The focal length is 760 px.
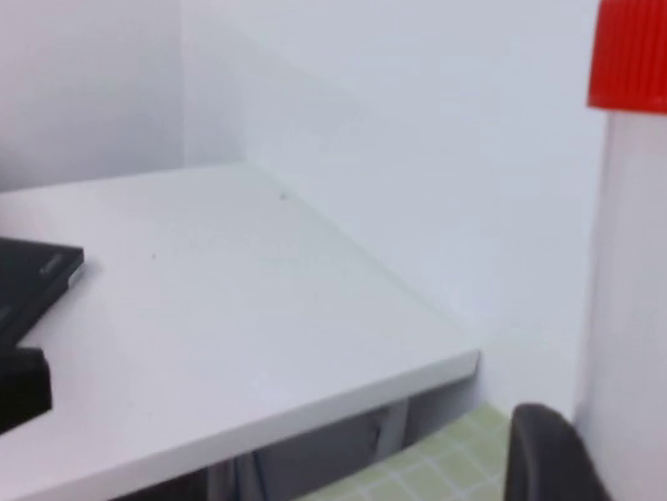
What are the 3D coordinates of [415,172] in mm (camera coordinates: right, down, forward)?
(88, -84, 816)

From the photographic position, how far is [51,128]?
3.837 feet

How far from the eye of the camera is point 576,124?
621 millimetres

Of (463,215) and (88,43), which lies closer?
(463,215)

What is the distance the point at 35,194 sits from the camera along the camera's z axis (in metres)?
1.042

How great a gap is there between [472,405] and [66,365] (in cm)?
41.5

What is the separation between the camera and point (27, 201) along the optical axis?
1023mm

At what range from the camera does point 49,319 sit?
771 mm

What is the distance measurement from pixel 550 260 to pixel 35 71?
0.815 meters

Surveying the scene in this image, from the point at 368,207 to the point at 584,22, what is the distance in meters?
0.373

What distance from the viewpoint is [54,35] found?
3.656 feet

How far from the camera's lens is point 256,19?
1.039 metres

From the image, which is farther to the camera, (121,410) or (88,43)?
(88,43)

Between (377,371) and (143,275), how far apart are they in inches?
11.82

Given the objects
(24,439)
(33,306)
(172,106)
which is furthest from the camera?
(172,106)

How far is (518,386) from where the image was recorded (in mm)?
752

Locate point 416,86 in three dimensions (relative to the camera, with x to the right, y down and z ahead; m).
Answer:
(0.085, -0.168, 0.781)

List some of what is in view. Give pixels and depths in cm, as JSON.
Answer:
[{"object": "white ledge", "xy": [189, 314], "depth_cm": 79.9}]
